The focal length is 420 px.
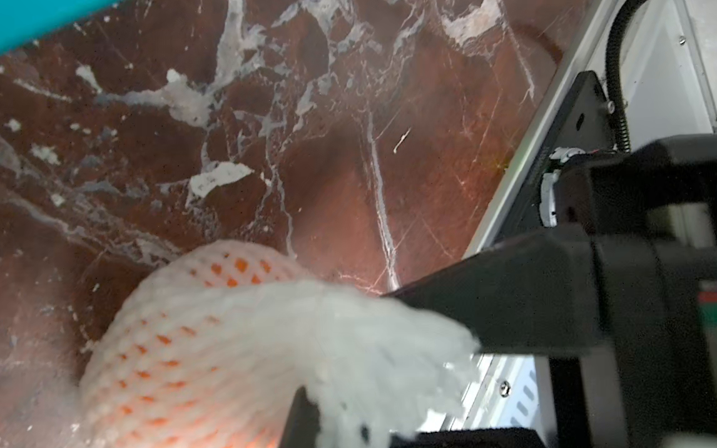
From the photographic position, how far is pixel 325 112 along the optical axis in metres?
0.201

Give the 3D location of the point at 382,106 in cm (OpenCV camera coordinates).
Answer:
(1.2, -6.0, 22.3)

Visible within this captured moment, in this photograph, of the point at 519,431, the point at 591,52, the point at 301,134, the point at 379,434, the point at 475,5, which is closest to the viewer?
the point at 379,434

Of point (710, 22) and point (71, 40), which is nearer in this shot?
point (71, 40)

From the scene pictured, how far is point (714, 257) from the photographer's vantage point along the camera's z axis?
0.258ft

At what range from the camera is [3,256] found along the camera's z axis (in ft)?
0.435

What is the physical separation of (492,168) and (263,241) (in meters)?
0.168

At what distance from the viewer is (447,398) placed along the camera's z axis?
78 mm

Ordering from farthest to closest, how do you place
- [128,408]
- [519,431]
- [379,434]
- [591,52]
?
1. [591,52]
2. [519,431]
3. [128,408]
4. [379,434]

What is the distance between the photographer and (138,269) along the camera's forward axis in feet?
0.521

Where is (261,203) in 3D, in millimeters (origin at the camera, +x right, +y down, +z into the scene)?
(-44, -9, 186)

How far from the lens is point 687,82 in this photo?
0.475 m

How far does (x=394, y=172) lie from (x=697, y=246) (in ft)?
0.521

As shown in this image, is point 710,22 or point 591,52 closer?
point 591,52

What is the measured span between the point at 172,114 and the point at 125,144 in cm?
2.0

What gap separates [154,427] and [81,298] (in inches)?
2.72

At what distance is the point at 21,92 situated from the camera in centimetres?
12.8

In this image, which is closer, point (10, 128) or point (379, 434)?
point (379, 434)

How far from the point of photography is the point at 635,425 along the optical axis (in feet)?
0.256

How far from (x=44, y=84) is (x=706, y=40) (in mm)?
637

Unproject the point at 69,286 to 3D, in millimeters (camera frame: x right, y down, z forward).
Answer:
(-102, 20, 145)

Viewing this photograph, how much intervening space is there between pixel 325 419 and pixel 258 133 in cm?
13.1

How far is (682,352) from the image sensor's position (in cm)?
7.8
